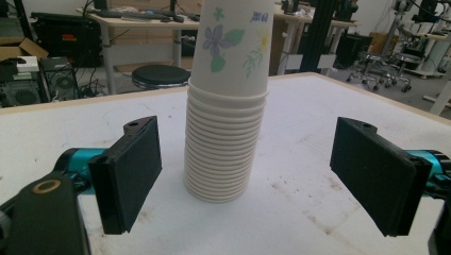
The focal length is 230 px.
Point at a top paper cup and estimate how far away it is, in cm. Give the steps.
Position in the image: (231, 64)
Opposite edges: (197, 43), (269, 50)
Size in pixels = sqrt((269 - 197)^2 + (50 - 43)^2) = 72 px
Physical size: about 5.6 cm
Distance = focal length * physical size / size in pixels = 230 * 5.6 / 72 = 17.9 cm
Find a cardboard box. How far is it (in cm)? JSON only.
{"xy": [16, 46], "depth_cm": 189.4}
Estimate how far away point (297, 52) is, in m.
2.672
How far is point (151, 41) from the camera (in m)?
1.890
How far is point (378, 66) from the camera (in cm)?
378.8
